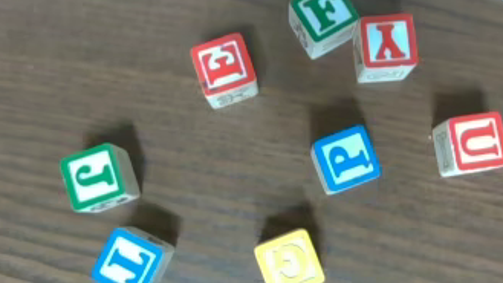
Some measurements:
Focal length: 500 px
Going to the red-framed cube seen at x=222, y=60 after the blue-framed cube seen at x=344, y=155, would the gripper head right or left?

left

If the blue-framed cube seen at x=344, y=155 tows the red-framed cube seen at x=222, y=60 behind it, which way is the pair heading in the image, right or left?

right

